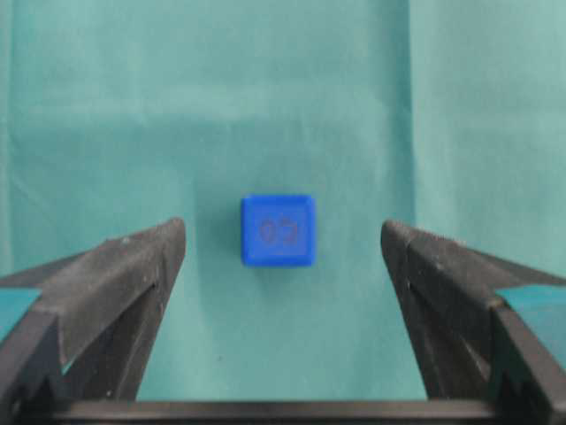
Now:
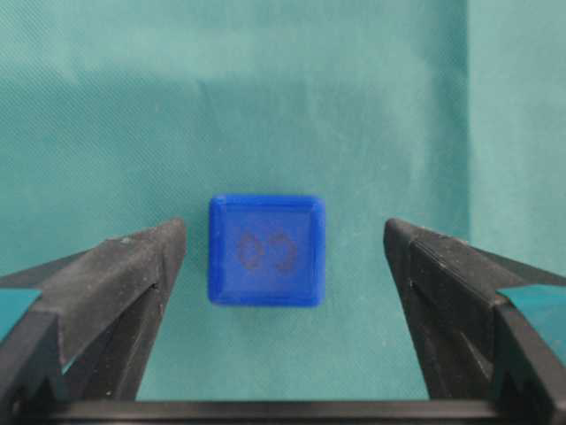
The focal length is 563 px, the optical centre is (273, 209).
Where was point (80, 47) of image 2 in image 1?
[149, 100]
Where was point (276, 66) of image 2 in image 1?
[281, 110]
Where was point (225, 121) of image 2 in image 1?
[248, 148]
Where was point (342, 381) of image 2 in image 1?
[331, 321]
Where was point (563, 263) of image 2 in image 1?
[481, 238]
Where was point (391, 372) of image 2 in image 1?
[364, 315]
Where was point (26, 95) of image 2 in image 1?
[113, 133]
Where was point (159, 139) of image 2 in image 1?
[204, 161]
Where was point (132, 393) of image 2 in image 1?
on the gripper
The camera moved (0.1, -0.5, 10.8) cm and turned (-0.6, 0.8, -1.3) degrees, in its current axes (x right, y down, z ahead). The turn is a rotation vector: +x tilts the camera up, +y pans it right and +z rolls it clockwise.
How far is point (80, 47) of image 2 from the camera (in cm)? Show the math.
Same point in image 1: (149, 100)
Lens distortion: small
Without the rotation = (149, 100) rotated by (0.6, -0.8, 1.3) degrees = (143, 91)
Disparity in x = 143 − 80 = 63 px
Pixels from centre = 143 − 273 = -130 px
Depth = (focal length × move right − pixels from centre × move ahead) / disparity = (563 × 0.1 − (-130) × 10.8) / 63 = (56.3 − (-1404)) / 63 = 1460.3 / 63 = 23.2 cm
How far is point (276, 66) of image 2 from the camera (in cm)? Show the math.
Same point in image 1: (281, 110)
Lens distortion: small
Without the rotation = (281, 110) rotated by (0.6, -0.8, 1.3) degrees = (275, 104)
Disparity in y = 104 − 66 = 38 px
Pixels from centre = 104 − 209 = -105 px
Depth = (focal length × move down − pixels from centre × move ahead) / disparity = (563 × (-0.5) − (-105) × 10.8) / 38 = (-281.5 − (-1134)) / 38 = 852.5 / 38 = 22.4 cm
